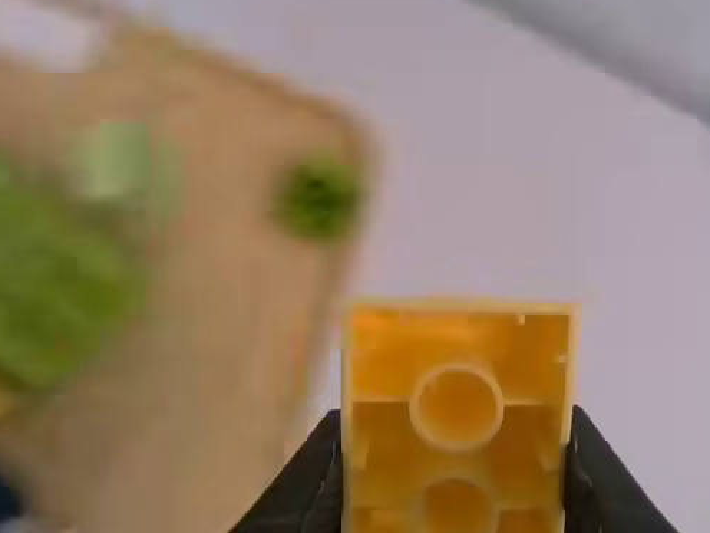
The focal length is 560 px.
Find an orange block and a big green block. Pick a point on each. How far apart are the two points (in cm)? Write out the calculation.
Orange block: pixel (455, 451), depth ~ 7.6 cm
Big green block: pixel (36, 277), depth ~ 19.9 cm
Difference in the image plane ~ 14.6 cm
Depth difference = 19.9 - 7.6 = 12.3 cm
Straight-line distance = sqrt(difference in the image plane**2 + depth difference**2) = sqrt(14.6**2 + 12.3**2) = 19.1 cm
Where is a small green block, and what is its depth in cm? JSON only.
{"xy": [317, 198], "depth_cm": 27.1}
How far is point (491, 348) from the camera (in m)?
0.079
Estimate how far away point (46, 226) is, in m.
0.209
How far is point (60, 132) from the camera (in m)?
0.235
